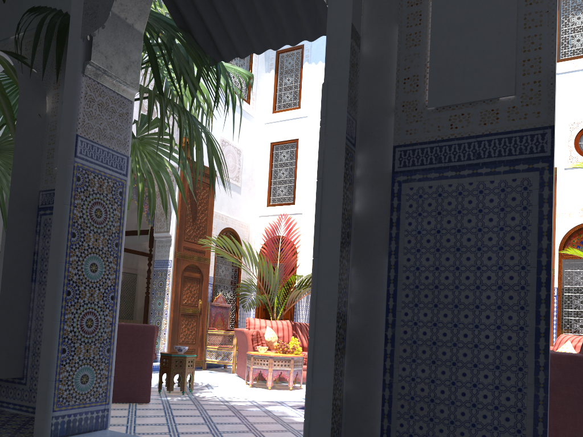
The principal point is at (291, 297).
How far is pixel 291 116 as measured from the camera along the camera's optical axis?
729 cm

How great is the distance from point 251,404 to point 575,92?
4999 millimetres

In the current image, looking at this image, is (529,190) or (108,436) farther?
(108,436)

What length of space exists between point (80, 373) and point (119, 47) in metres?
1.38

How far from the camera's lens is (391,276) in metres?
1.61

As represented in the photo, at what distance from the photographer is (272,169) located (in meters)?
7.42

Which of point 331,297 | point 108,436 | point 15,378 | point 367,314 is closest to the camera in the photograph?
point 331,297

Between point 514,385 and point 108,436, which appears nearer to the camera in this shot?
point 514,385

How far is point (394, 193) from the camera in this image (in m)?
1.63

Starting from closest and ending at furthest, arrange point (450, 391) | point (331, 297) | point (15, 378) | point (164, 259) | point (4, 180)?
point (331, 297)
point (450, 391)
point (15, 378)
point (4, 180)
point (164, 259)

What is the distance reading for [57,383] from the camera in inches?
75.9

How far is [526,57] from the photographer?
4.83ft

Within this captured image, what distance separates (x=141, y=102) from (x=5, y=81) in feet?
6.63

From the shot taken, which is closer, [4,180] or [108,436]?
[108,436]

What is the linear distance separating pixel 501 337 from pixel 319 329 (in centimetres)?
53

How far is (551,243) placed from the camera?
140cm

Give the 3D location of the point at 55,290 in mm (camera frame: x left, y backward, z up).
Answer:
(922, -1949, 26)

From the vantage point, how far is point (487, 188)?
149 cm

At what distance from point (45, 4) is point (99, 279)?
161 centimetres

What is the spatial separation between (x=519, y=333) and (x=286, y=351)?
364cm

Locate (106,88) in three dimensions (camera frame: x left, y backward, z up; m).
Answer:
(0.78, -2.12, 0.89)

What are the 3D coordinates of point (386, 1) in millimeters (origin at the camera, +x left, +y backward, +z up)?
(-328, -1713, 1015)

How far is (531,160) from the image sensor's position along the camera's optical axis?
144cm
